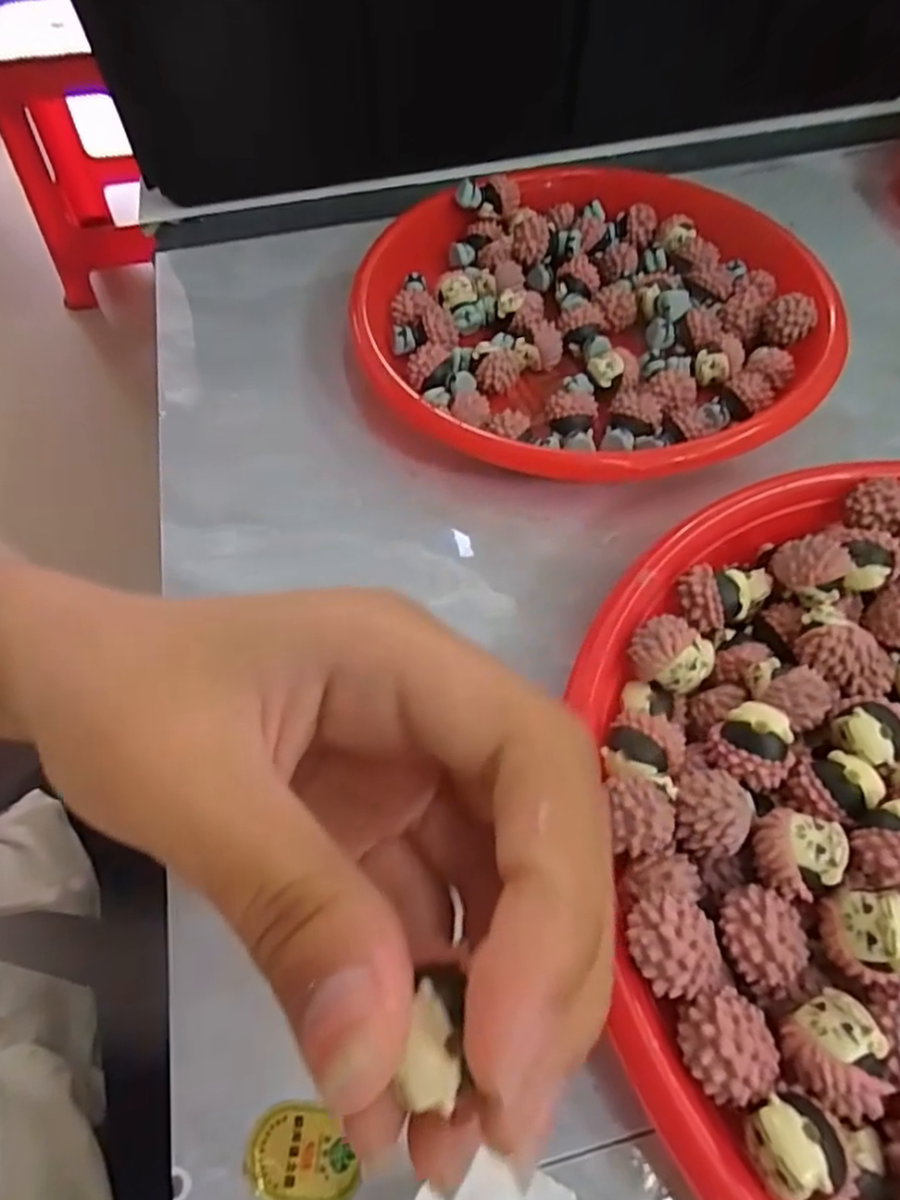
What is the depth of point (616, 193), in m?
0.268
